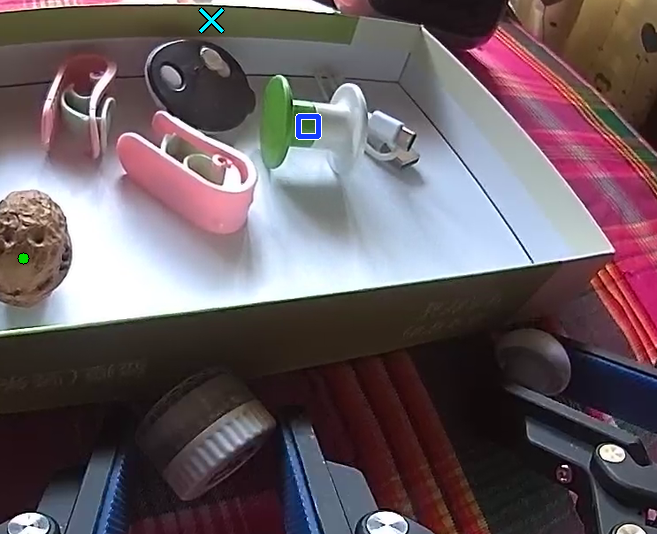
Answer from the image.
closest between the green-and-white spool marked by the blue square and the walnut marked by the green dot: the walnut
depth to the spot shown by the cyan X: 20.4 centimeters
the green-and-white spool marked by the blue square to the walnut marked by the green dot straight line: 10.6 centimeters
